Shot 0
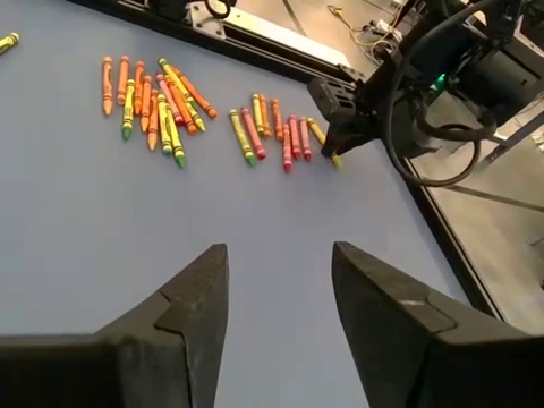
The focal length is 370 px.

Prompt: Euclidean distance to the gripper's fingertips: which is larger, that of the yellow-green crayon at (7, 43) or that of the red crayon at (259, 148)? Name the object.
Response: the yellow-green crayon

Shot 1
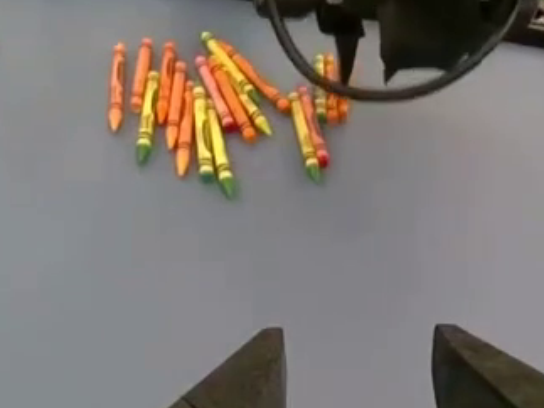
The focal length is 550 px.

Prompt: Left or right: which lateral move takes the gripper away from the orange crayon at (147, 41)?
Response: right

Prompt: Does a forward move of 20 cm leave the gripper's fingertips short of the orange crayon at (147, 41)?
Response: yes

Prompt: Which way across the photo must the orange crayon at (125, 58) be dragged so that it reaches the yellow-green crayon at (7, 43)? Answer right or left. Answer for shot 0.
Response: left

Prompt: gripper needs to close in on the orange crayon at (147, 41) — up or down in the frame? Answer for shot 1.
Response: up

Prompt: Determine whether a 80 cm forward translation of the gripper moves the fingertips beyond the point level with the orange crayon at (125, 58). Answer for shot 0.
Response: yes

